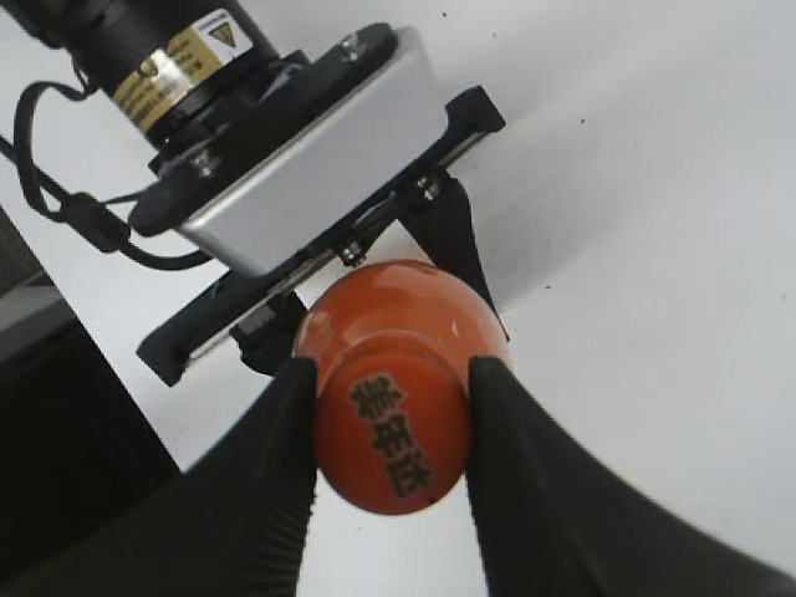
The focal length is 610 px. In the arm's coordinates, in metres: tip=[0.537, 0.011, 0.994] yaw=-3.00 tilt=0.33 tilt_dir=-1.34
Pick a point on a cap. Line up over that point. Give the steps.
Cap: pixel (392, 429)
Where the gripper would land: (395, 404)
Error right in the image ≈ -0.001 m
Error up in the image ≈ 0.001 m
Image right, in the arm's axes = (cos(yaw), sin(yaw)) = (cos(-3.00), sin(-3.00)) = (-0.990, -0.141)
Image up, in the arm's axes = (-sin(yaw), cos(yaw)) = (0.141, -0.990)
Move = error right × image right + error up × image up = -0.001 × (-0.990, -0.141) + 0.001 × (0.141, -0.990) = (0.001, -0.001) m
New position = tip + move = (0.537, 0.011) + (0.001, -0.001) = (0.538, 0.010) m
Distance to move = √(0.001² + (-0.001)²) = 0.001 m
Lined up already (within 0.02 m)? 0.001 < 0.02, so yes
